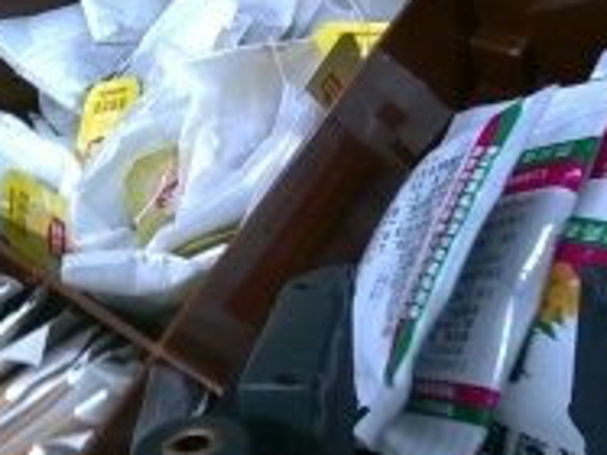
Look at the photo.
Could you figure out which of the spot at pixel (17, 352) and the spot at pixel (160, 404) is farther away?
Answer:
The spot at pixel (17, 352), I'd say.
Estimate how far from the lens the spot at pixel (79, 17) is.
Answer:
Maybe 23.3 centimeters.
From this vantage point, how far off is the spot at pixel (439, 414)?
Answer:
It's about 13.3 centimeters away.
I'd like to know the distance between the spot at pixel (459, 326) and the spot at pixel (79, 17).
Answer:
Somewhere around 16.2 centimeters.
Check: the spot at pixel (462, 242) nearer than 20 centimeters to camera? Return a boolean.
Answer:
True
